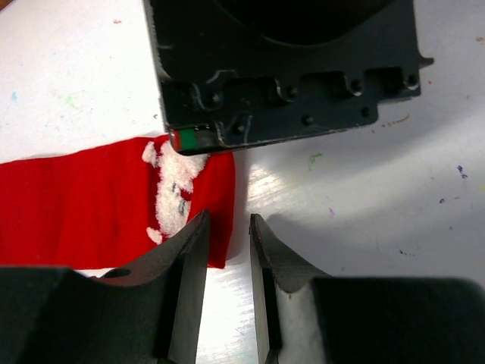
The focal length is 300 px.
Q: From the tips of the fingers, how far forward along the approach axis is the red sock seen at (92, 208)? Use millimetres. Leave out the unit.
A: 25
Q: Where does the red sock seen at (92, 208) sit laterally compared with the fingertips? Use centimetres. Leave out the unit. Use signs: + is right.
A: -9.0
